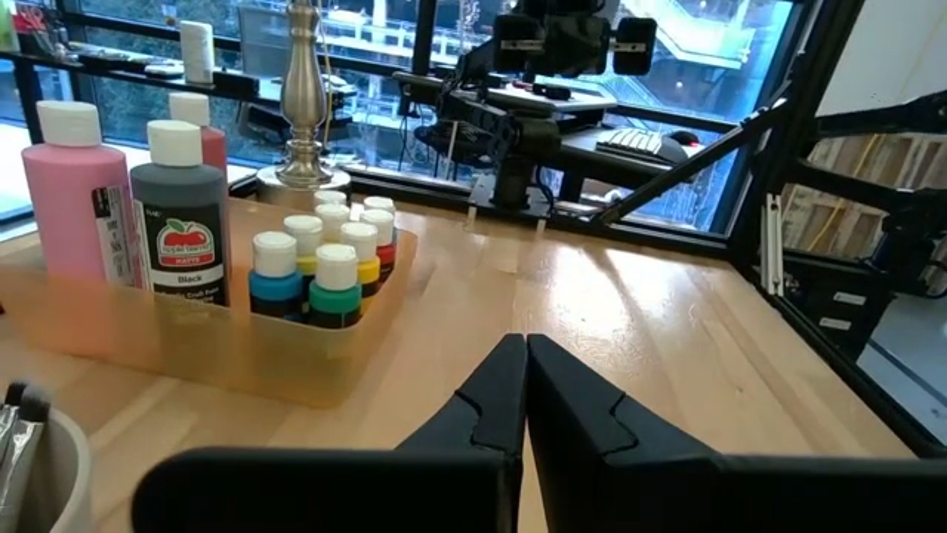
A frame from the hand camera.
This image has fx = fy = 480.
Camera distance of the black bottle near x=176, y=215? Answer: about 0.283 m
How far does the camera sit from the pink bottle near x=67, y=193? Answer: about 0.282 m
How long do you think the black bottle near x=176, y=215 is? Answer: about 0.108 m
